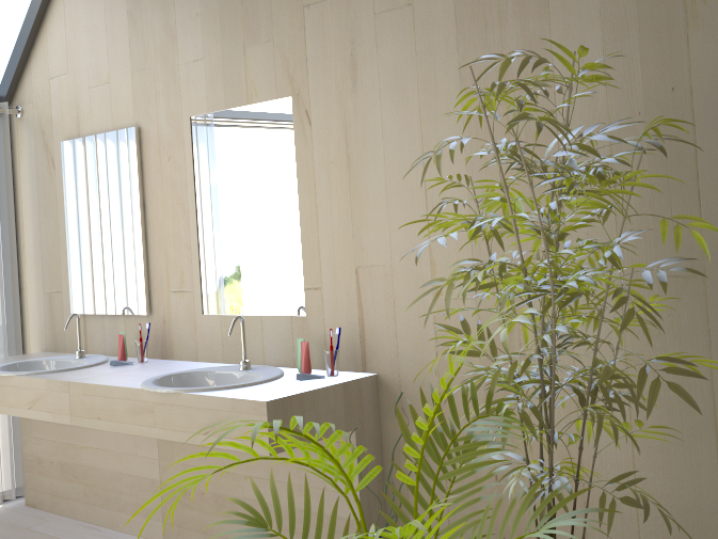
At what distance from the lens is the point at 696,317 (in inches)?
104

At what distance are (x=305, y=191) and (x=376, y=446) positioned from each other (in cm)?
100

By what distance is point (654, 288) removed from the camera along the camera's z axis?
2.71 m

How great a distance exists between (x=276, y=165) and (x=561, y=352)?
182cm

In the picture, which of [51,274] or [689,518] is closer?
[689,518]

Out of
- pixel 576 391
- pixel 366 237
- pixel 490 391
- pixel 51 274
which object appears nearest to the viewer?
pixel 490 391

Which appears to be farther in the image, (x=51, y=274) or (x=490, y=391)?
(x=51, y=274)

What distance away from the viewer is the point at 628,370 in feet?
9.16

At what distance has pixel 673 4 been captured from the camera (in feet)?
8.49

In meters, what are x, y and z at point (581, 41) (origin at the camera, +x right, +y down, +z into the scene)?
(0.68, -0.69, 2.80)

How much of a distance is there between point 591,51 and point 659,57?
0.22 m

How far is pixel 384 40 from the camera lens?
335 cm

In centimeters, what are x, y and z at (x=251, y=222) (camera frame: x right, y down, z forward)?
(-44, -20, 393)

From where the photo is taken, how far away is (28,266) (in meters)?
5.20

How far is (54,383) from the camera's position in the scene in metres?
4.02

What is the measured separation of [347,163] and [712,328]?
1492 millimetres

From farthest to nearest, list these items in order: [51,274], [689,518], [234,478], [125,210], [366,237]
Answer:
1. [51,274]
2. [125,210]
3. [234,478]
4. [366,237]
5. [689,518]

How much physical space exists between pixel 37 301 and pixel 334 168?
2320mm

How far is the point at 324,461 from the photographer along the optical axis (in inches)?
73.2

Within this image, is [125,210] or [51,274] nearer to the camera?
[125,210]

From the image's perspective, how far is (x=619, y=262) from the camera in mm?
2210

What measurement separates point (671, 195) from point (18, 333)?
12.1 ft

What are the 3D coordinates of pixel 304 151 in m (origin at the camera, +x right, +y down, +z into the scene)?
(-0.21, -0.46, 3.67)
